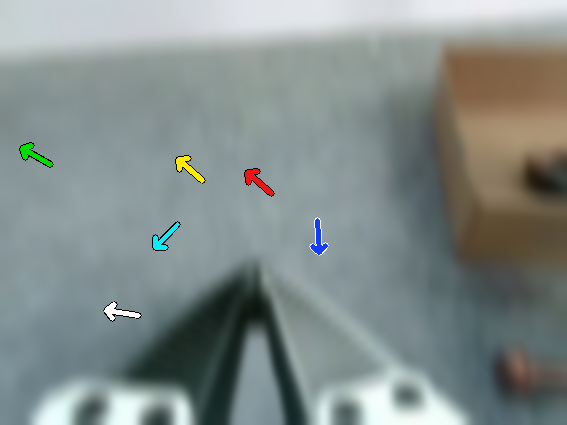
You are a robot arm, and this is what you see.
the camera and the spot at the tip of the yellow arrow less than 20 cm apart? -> no
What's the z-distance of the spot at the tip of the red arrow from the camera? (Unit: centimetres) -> 29.6
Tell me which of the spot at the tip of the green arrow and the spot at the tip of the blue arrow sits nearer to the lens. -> spot at the tip of the blue arrow
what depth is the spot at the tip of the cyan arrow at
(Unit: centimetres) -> 25.8
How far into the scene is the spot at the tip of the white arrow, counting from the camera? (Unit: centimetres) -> 23.1
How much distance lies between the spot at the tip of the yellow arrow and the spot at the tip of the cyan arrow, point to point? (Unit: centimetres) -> 8.4
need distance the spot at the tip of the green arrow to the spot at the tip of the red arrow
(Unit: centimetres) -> 20.4
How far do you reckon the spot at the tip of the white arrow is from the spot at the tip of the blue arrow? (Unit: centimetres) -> 12.8
